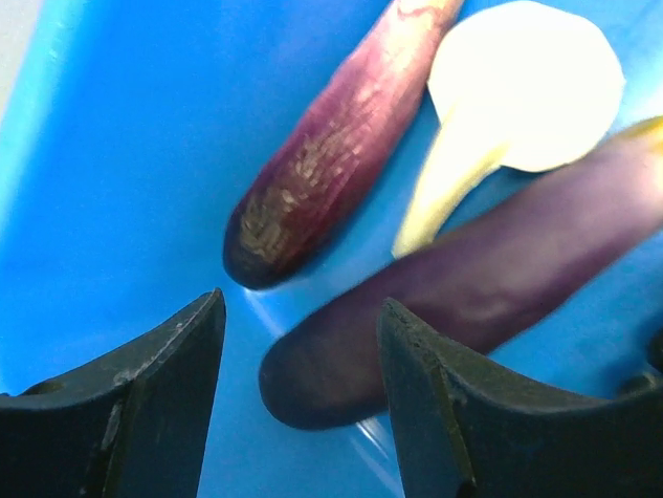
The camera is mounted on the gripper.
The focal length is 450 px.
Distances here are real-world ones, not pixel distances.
> need distance the spot at [142, 373] to the spot at [237, 183]
A rough figure will do.
0.13 meters
> need distance the spot at [51, 158] to the spot at [540, 399]
A rough figure will do.
0.14 meters
> need distance the spot at [397, 234] to the spot at [227, 295]
A rough figure will do.
0.09 meters
> which is nearer, the spot at [51, 158] or the spot at [540, 399]
the spot at [540, 399]
> How far from the camera would you say the spot at [142, 373] is? A rough figure will do.
0.08 meters
